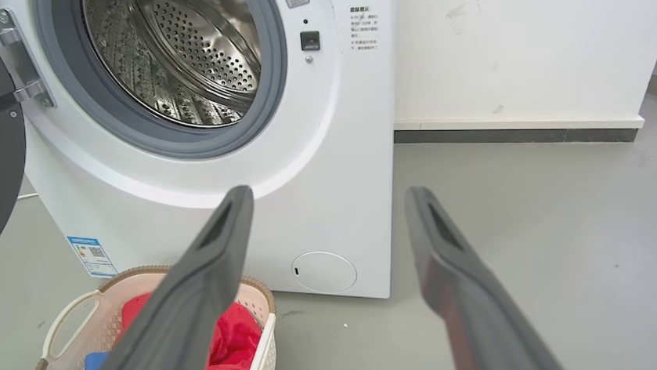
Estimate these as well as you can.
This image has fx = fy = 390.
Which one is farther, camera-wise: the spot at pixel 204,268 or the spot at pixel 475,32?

the spot at pixel 475,32

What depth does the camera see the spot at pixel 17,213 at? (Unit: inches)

41.1 inches

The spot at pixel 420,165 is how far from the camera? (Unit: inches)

42.5 inches

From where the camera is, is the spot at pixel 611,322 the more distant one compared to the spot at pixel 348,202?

yes

